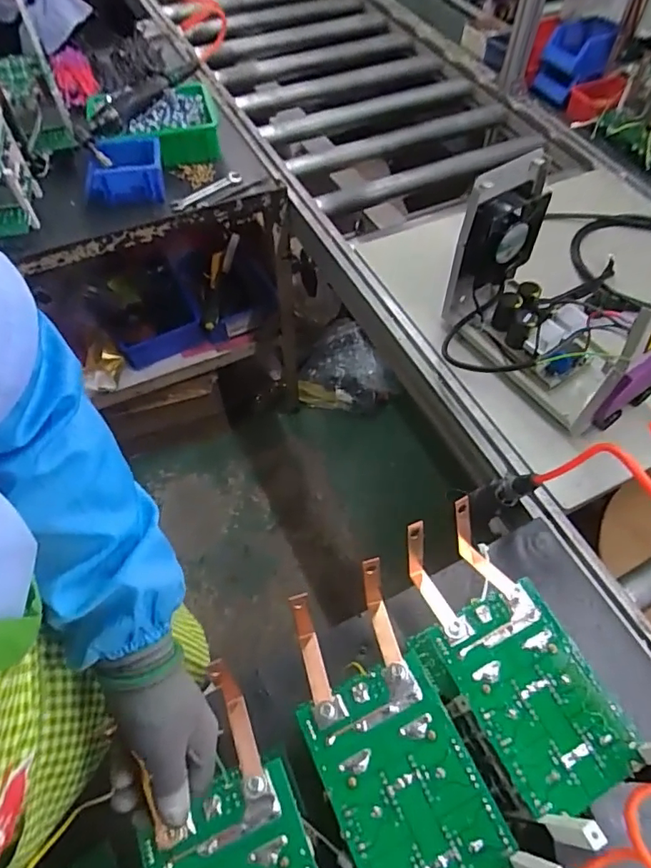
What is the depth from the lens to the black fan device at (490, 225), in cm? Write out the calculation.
Edges: (543, 149), (445, 323)
Real size across the line of sight ~ 29.8 cm
Size in pixels = sqrt((543 - 445)**2 + (323 - 149)**2) = 200 px
Focal length ~ 520 px
Depth = focal length * real size / size in pixels = 520 * 29.8 / 200 = 77.5 cm
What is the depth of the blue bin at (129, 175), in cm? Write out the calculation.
Edges: (86, 173), (163, 173)
Real size across the line of sight ~ 14.7 cm
Size in pixels = 163 - 86 = 77 px
Depth = focal length * real size / size in pixels = 520 * 14.7 / 77 = 99.3 cm
